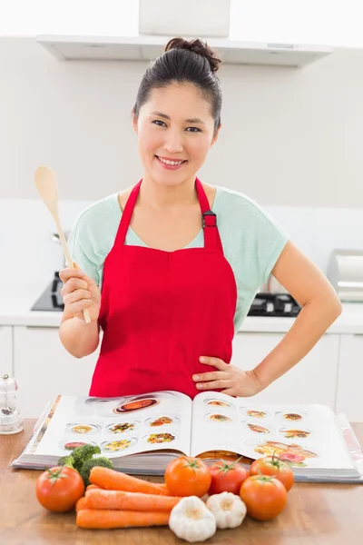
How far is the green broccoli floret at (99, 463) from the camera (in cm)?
104.7
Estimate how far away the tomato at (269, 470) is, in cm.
104.4
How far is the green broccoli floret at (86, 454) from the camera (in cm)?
107.3
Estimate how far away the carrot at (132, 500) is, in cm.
98.6
